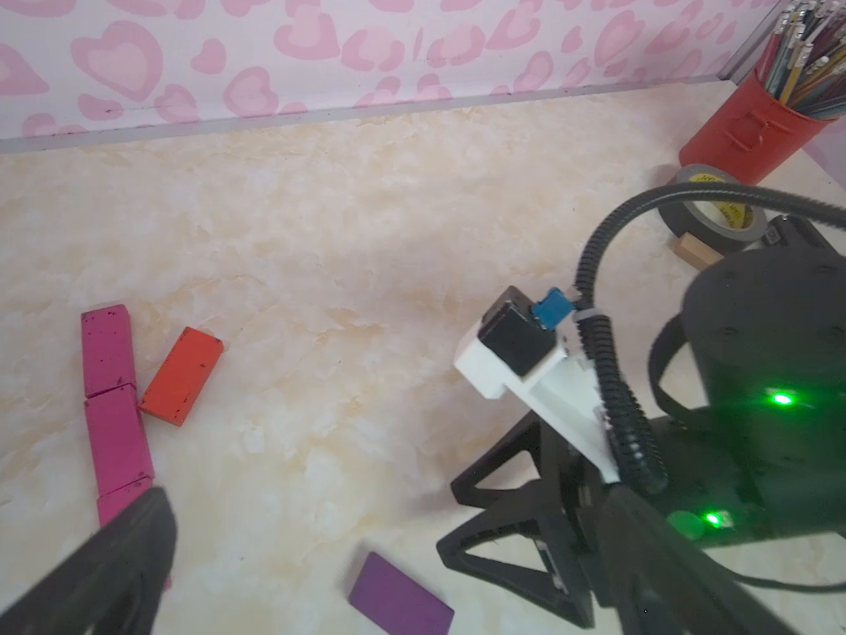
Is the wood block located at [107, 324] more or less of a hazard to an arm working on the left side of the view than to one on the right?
more

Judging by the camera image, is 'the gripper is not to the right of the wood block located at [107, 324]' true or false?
false

